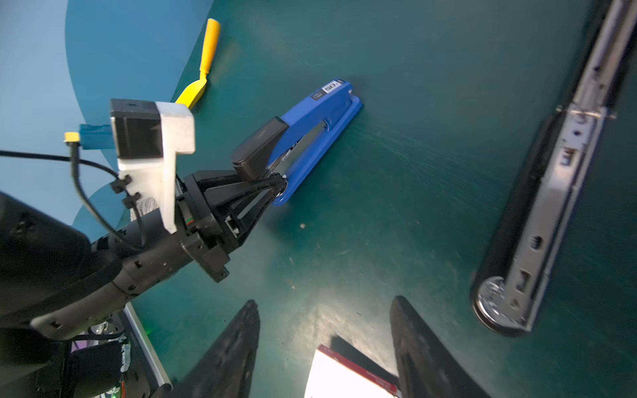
the move, not forward, that aims the claw at the black stapler @ <551, 192> in cm? Number only. Count right and down as positive.
Answer:
14.7, -1.9
What distance is the black stapler @ <551, 192> from the camera at in cm? Number only.
Answer:
14.0
